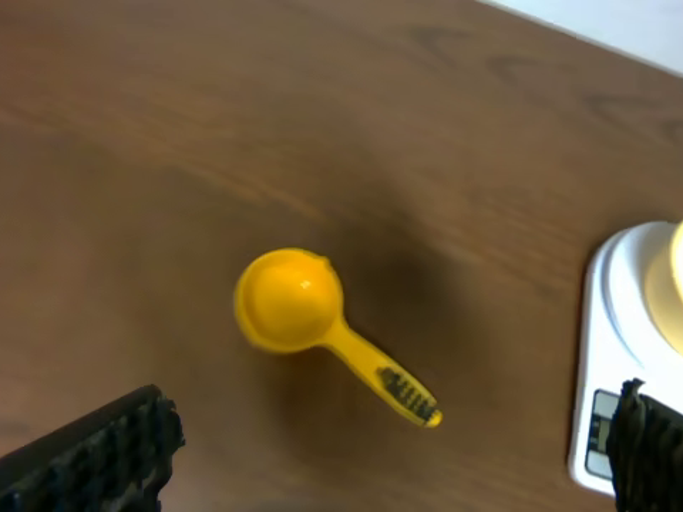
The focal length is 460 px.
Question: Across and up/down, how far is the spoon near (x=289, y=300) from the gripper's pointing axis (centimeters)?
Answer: 7 centimeters left and 9 centimeters down.

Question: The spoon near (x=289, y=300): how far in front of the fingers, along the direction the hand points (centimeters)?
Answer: 19 centimeters.

